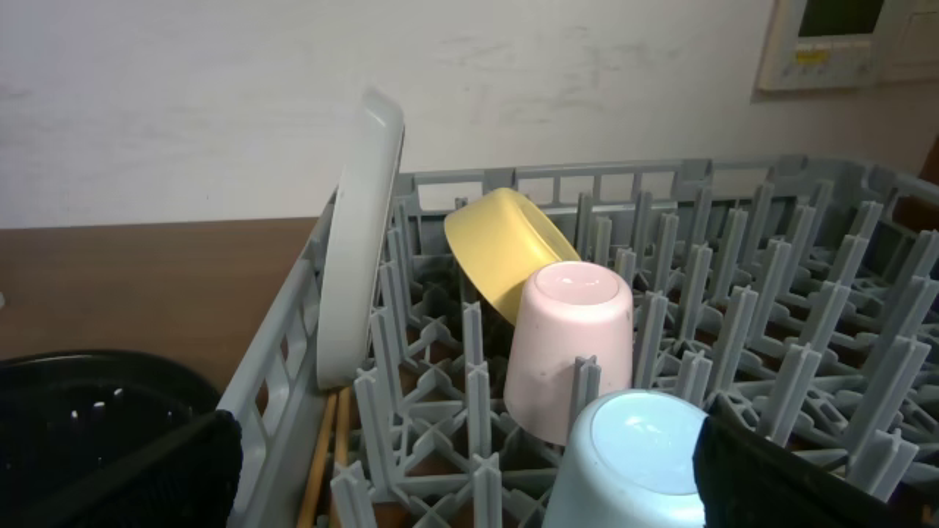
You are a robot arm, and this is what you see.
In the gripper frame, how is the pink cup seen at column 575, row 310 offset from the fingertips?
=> Right by 5.6 centimetres / down by 5.2 centimetres / forward by 14.0 centimetres.
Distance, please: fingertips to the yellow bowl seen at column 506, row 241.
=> 21.8 centimetres.
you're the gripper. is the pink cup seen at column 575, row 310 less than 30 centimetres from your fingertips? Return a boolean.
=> True
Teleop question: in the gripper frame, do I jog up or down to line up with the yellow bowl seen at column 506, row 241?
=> Down.
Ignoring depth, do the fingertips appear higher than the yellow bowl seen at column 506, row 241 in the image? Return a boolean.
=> False.
